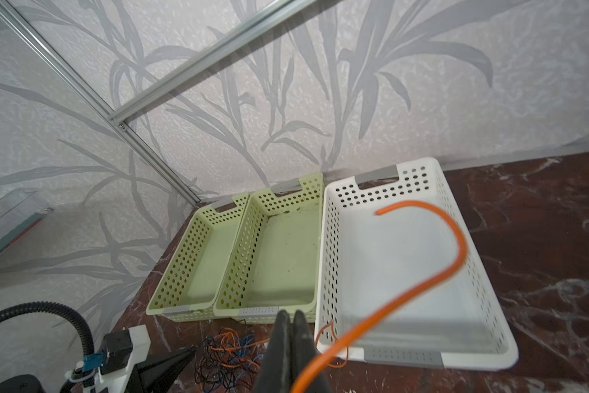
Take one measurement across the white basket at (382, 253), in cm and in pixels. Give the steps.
True size ≈ 30.4 cm
Edges: (415, 365), (427, 158)
Apparent size = √((427 − 415)² + (365 − 158)²) = 207 px
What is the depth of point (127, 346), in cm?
27.7
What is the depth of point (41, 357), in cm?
60.1
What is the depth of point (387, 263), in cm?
41.2
